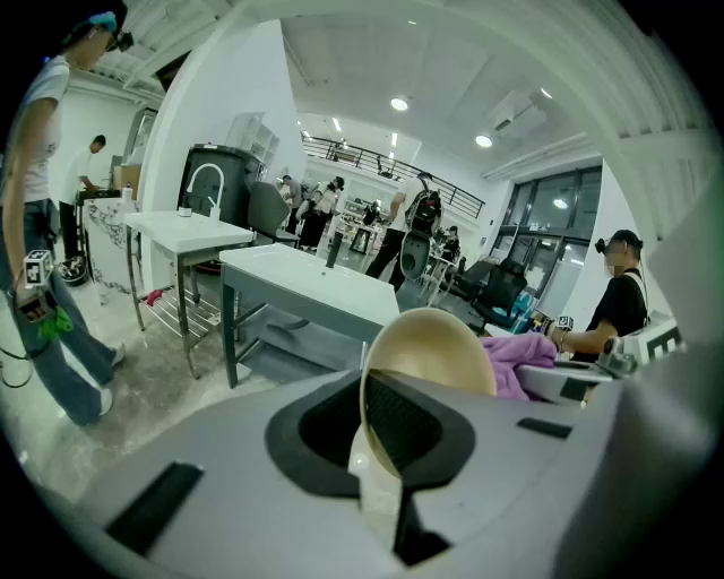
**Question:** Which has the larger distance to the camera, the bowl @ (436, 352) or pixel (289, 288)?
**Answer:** pixel (289, 288)

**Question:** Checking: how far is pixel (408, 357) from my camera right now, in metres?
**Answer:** 0.130 m

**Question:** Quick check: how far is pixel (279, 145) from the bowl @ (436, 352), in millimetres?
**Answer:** 3717 mm

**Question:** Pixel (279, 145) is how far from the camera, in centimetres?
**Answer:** 233.0 cm

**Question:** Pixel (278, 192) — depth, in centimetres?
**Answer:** 109.2 cm

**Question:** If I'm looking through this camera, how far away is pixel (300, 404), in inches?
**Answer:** 2.6 in

